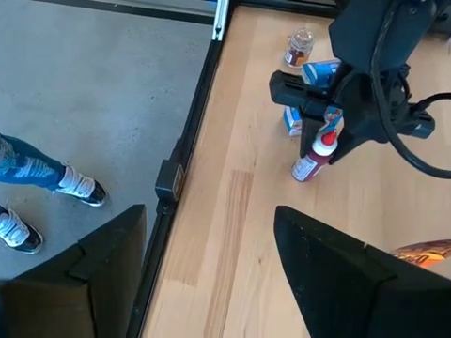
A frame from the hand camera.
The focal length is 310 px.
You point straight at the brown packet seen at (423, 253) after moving 24 centimetres right and 14 centimetres down.
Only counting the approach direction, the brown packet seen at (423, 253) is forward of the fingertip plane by 17 centimetres.
